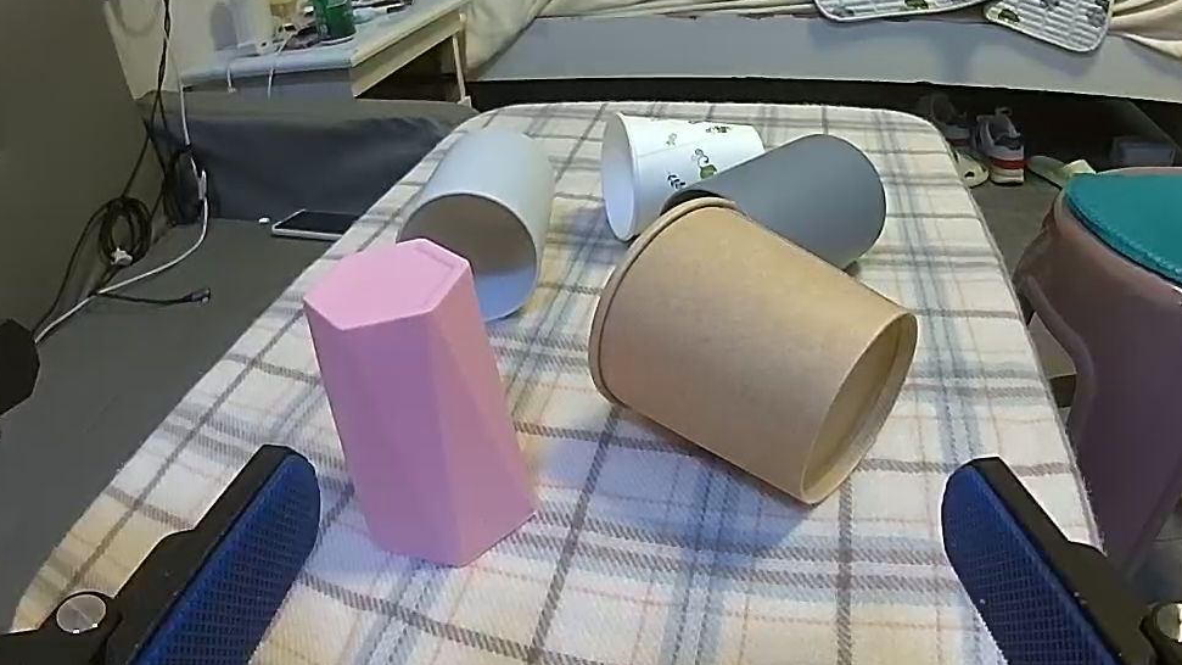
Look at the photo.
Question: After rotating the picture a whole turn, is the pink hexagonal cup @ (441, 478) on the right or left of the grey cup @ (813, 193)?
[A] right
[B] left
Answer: [B] left

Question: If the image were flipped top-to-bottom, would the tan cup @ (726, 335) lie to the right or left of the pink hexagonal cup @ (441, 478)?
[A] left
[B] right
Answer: [B] right

